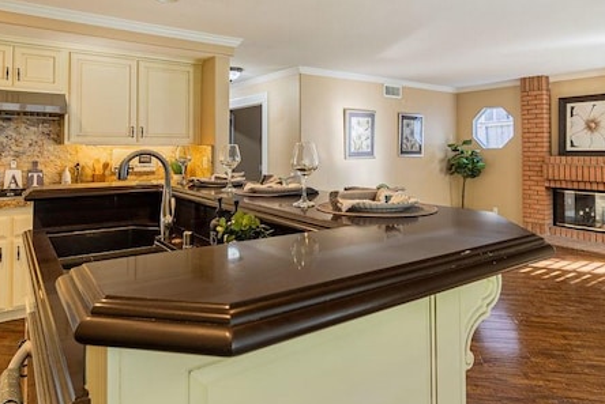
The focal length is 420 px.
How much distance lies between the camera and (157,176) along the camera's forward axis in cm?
435

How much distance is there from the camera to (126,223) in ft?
8.08

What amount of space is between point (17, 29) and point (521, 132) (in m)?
6.56

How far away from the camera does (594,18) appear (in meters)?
3.61

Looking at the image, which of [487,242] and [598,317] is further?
[598,317]

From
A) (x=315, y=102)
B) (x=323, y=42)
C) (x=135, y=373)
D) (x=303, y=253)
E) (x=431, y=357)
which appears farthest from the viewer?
(x=315, y=102)

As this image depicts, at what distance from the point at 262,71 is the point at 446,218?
494 cm

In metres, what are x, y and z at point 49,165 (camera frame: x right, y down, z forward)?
(-2.32, -0.34, 3.79)

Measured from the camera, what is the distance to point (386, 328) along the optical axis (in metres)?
0.84

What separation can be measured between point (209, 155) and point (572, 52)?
4231mm

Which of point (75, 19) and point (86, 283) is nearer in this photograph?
point (86, 283)

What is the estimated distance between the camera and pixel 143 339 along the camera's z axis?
492 mm

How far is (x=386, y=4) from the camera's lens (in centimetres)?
321

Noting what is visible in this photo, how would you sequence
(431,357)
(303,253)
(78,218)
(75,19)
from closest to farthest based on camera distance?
(303,253)
(431,357)
(78,218)
(75,19)

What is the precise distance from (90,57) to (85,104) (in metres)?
0.42

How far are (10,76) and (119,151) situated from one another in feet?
3.64

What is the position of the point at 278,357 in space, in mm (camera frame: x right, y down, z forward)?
(-39, 246, 689)

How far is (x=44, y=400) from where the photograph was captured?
0.67 metres

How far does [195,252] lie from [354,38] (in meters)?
3.84

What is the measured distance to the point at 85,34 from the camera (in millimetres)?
3336

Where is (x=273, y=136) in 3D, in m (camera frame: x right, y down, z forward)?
(-0.42, -0.93, 5.91)

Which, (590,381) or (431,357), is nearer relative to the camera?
(431,357)

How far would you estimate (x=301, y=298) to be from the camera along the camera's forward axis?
0.57m
